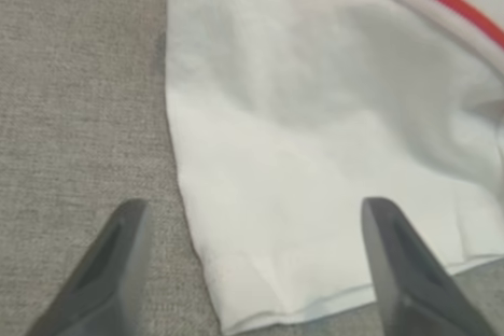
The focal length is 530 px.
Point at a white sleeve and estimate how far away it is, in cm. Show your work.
Pixel: (338, 108)
Edges: (174, 143), (466, 49)
Span in the image = √((466 - 174)² + (143 - 49)²) = 307 px
Actual span ≈ 8.7 cm
Depth = focal length · actual span / span in the image = 530 · 8.7 / 307 = 15.0 cm
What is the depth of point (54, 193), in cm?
13.9
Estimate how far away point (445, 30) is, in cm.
14.5
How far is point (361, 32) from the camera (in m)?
0.15
